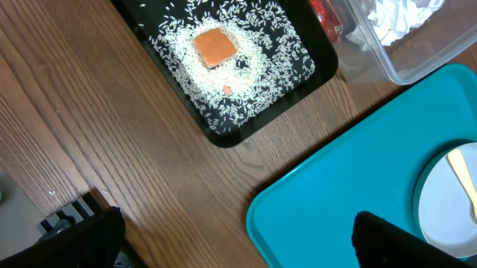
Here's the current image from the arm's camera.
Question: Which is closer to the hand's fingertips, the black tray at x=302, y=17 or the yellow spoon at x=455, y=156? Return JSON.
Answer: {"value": "black tray"}

